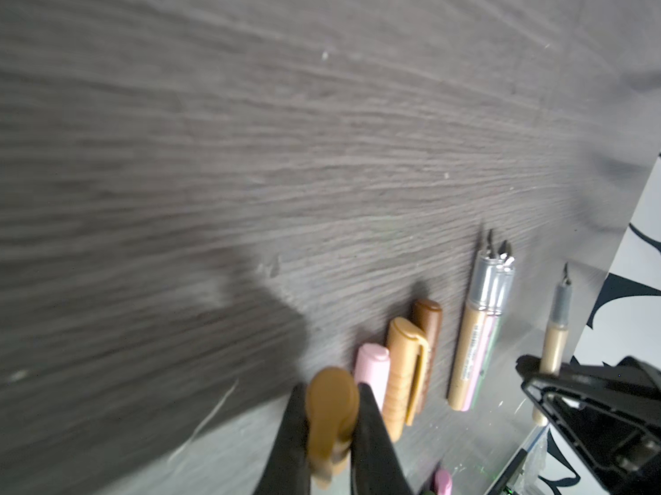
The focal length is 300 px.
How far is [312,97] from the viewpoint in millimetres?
71

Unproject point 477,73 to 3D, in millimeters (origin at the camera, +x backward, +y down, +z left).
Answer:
(-108, -60, -54)

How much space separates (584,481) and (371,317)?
2.911 feet

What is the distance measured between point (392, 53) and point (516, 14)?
0.070 meters

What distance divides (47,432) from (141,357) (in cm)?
2.0

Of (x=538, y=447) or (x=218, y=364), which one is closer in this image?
(x=218, y=364)

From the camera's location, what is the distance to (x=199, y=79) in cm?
5.6

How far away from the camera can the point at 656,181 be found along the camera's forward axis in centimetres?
50.7

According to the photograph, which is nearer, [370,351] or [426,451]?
[370,351]

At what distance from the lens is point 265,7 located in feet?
0.190

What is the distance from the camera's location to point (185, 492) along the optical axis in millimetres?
90

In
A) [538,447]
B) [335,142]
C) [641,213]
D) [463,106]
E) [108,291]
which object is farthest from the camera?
[538,447]

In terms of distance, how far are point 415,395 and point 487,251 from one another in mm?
82

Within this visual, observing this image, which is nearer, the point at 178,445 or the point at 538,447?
the point at 178,445

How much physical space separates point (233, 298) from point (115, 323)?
0.025m

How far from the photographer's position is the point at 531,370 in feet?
0.732

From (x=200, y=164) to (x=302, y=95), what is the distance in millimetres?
28

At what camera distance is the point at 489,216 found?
154mm

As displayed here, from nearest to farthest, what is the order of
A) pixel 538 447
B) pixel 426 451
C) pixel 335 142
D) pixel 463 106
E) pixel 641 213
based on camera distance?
pixel 335 142 < pixel 463 106 < pixel 426 451 < pixel 641 213 < pixel 538 447

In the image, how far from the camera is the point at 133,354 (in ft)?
0.218

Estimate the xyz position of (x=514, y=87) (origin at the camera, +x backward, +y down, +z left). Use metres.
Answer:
(-0.127, -0.065, -0.079)

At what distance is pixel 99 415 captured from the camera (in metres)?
0.067

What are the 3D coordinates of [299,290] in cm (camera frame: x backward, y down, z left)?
(-9.0, 1.2, 0.9)
